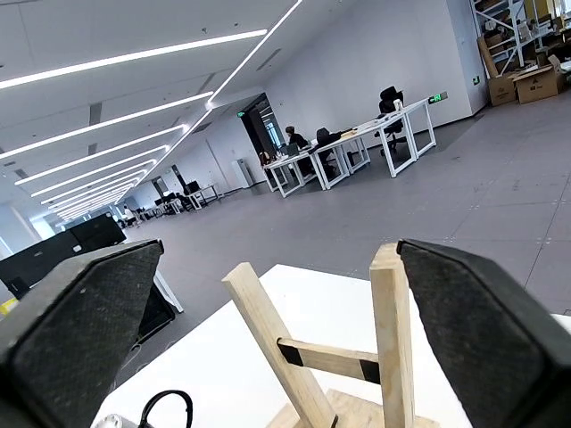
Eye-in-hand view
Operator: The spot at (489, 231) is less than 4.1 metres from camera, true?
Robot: yes
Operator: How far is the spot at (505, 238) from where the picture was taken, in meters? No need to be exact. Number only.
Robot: 1.6
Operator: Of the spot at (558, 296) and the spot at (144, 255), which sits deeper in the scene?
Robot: spot at (558, 296)
